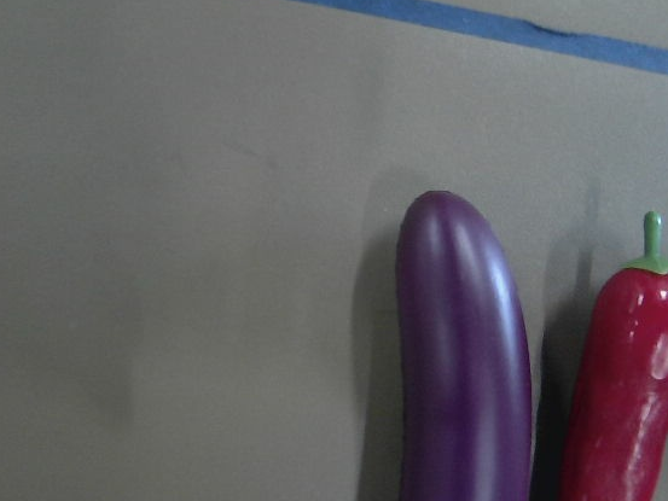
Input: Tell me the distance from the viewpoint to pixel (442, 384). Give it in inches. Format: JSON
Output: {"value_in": 7.2}
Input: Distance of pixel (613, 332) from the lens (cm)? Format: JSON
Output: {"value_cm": 19.5}
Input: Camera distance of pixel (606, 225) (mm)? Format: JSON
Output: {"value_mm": 224}
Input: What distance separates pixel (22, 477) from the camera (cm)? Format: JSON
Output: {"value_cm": 19.7}
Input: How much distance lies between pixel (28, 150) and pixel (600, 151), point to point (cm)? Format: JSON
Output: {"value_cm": 21.7}
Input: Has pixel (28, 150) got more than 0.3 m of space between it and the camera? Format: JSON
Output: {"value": false}
